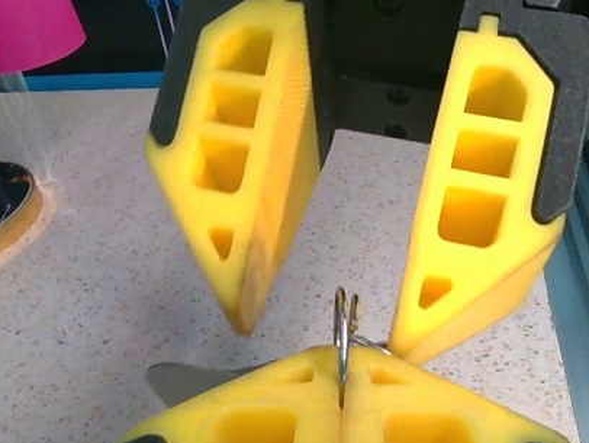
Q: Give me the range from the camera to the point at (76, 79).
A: The camera is 79.2 cm from the point at (76, 79).
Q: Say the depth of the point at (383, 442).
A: About 6.8 cm from the camera.
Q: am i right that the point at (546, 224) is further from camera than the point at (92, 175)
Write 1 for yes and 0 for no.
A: 0
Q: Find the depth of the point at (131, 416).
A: 34.1 cm from the camera.
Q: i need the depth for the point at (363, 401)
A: Roughly 7.5 cm from the viewpoint.
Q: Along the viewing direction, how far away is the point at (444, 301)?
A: I'd estimate 9.4 cm.
